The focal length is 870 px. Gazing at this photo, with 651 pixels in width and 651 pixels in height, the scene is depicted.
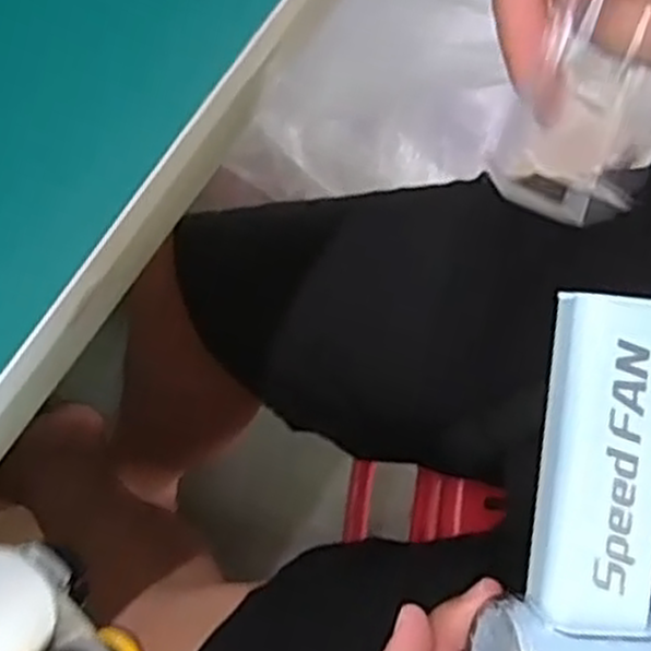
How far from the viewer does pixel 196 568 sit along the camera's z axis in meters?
0.597

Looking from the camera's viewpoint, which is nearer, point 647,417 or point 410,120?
point 647,417

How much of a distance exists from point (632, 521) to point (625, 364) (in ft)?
0.149

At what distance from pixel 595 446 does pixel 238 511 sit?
0.830m

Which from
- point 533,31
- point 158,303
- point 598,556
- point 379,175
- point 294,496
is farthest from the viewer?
point 294,496

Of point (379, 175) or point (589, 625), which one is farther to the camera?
point (379, 175)

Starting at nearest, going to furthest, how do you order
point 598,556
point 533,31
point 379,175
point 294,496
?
1. point 598,556
2. point 533,31
3. point 379,175
4. point 294,496

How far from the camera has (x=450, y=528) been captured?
0.542m

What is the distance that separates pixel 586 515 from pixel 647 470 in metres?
0.022

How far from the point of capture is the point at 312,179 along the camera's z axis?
69.8cm

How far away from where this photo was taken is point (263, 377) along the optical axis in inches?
21.07

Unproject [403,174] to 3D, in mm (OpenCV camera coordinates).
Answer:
(63, -123, 706)

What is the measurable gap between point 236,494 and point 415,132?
535 mm

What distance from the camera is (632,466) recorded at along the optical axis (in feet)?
0.839

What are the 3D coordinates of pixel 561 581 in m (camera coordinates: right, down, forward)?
(0.069, 0.075, 0.259)

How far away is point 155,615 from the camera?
517 millimetres

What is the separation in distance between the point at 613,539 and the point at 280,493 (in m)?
0.823

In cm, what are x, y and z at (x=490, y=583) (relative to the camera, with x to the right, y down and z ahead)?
(5.4, 8.5, 29.1)

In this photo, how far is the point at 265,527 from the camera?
1052 mm

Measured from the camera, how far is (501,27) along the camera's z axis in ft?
0.999

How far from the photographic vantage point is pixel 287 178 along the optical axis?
695mm

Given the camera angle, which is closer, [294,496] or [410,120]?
[410,120]

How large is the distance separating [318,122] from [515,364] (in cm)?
30.3
